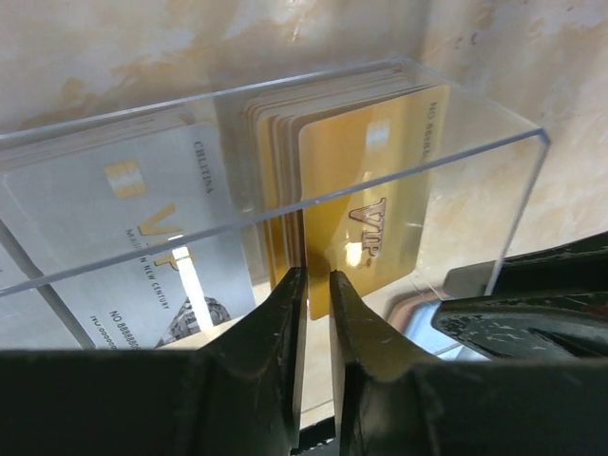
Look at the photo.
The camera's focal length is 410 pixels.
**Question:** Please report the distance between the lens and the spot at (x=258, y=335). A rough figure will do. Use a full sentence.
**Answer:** The estimated depth of the spot at (x=258, y=335) from the camera is 3 inches.

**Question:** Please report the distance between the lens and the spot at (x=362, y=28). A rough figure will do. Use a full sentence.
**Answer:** The estimated depth of the spot at (x=362, y=28) from the camera is 5 inches.

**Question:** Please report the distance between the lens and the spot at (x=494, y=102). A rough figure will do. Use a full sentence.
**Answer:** The estimated depth of the spot at (x=494, y=102) from the camera is 7 inches.

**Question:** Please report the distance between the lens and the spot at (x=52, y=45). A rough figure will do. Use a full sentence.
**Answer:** The estimated depth of the spot at (x=52, y=45) from the camera is 4 inches.

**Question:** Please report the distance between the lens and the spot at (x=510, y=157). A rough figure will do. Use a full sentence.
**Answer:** The estimated depth of the spot at (x=510, y=157) from the camera is 8 inches.

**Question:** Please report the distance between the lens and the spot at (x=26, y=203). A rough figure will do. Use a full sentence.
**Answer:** The estimated depth of the spot at (x=26, y=203) from the camera is 4 inches.

